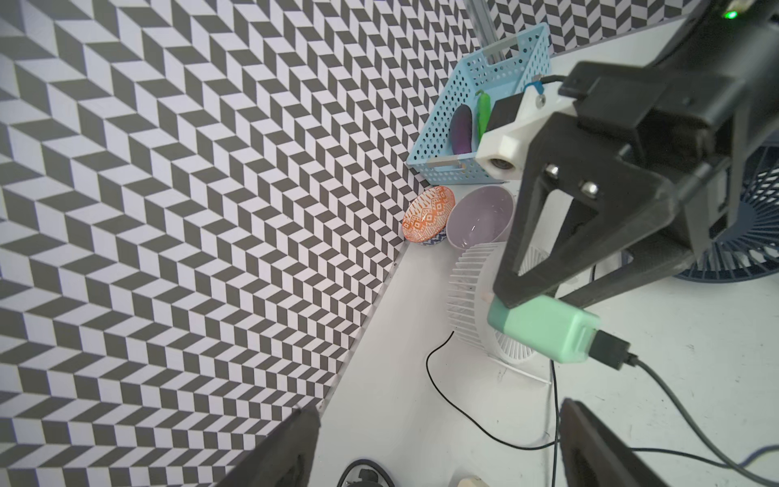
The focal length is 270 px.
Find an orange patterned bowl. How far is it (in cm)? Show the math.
Pixel: (425, 215)
Endpoints: (417, 242), (438, 186)
Apparent size = √((438 − 417)² + (242 − 186)²) = 60 px
Physical size ≈ 11.0 cm
Distance from the camera = focal length × physical size ÷ apparent size = 270 × 11.0 ÷ 60 = 49.5 cm
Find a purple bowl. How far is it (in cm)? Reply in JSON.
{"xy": [480, 218], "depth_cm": 45.5}
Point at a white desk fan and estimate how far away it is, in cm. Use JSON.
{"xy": [474, 296], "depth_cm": 28.4}
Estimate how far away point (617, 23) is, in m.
0.496
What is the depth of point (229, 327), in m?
0.417
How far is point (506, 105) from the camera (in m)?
0.195
